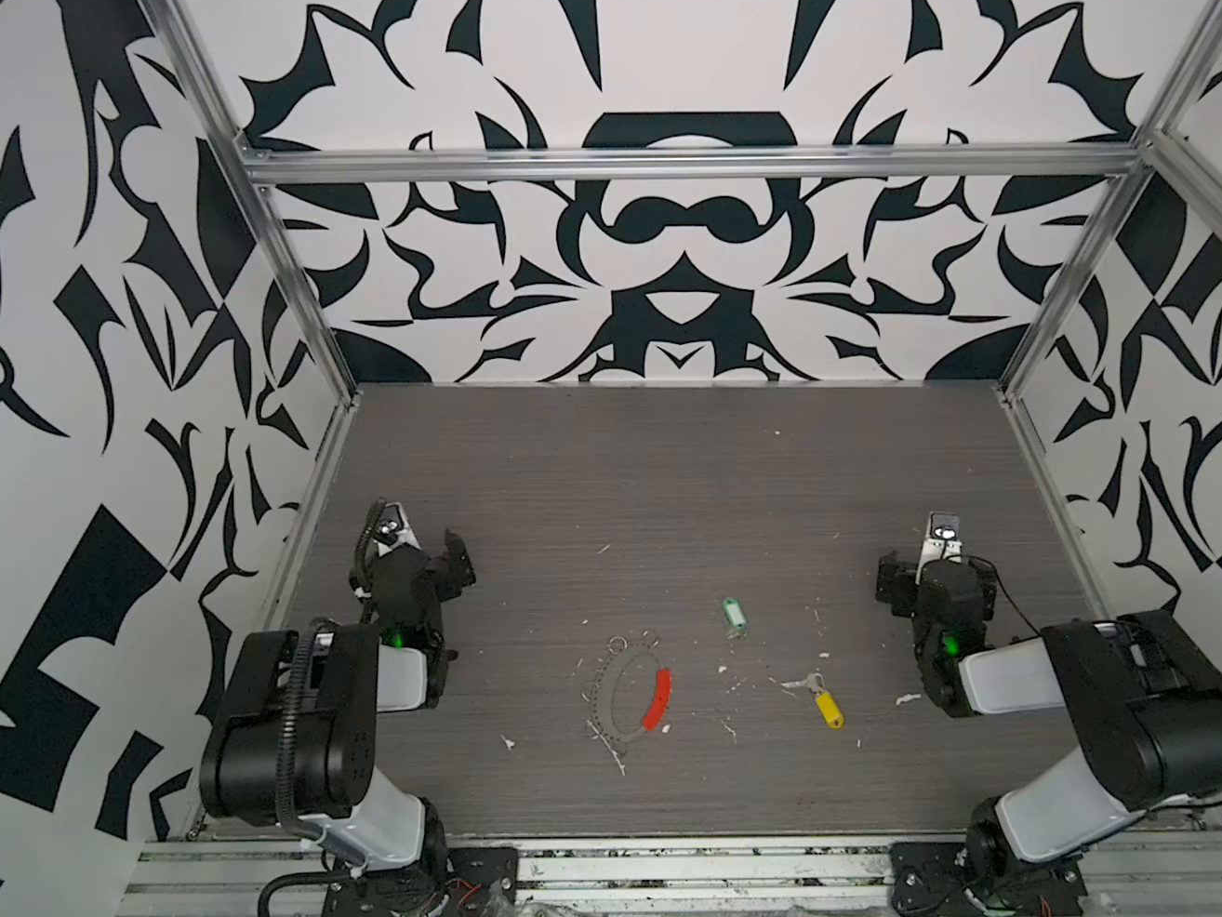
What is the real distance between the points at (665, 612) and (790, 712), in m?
0.206
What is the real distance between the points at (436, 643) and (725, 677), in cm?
36.7
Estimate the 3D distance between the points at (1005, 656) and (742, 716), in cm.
34.4
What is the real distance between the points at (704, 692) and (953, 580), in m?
0.337
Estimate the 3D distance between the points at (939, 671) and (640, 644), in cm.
37.0
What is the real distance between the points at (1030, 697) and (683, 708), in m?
0.408
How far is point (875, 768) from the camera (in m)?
0.838
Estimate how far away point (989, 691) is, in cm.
66.4
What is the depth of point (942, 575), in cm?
75.3
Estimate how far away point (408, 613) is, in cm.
72.8
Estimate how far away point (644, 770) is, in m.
0.834
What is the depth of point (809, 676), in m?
0.901
